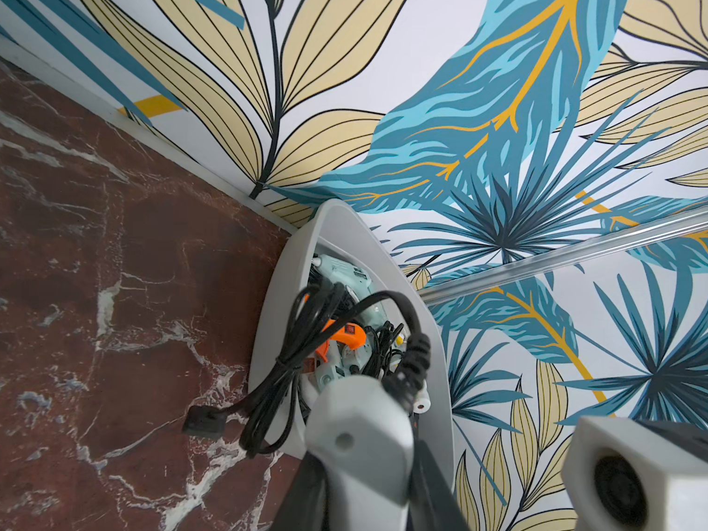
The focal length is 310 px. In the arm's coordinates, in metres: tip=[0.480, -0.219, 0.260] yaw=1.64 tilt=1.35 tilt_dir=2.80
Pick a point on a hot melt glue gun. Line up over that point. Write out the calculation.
Hot melt glue gun: at (358, 429)
Spot straight below the gripper: (21, 488)
Offset right in the picture ≈ -0.022 m (as if seen from straight overhead; perspective puts the point's pixel right of the landing spot)
Offset up in the picture ≈ 0.002 m
Picture right, in the arm's axes = (cos(yaw), sin(yaw)) = (cos(1.64), sin(1.64)) = (-0.069, 0.998)
Picture up, in the arm's axes = (-sin(yaw), cos(yaw)) = (-0.998, -0.069)
Move = offset right * picture right + offset up * picture up = -0.022 * (-0.069, 0.998) + 0.002 * (-0.998, -0.069) = (0.000, -0.022) m
Goal = tip + move = (0.480, -0.219) + (0.000, -0.022) = (0.480, -0.241) m
Length of the move = sqrt(0.000^2 + (-0.022)^2) = 0.022 m
Lined up before moving (within 0.02 m)? 0.022 >= 0.02, so no
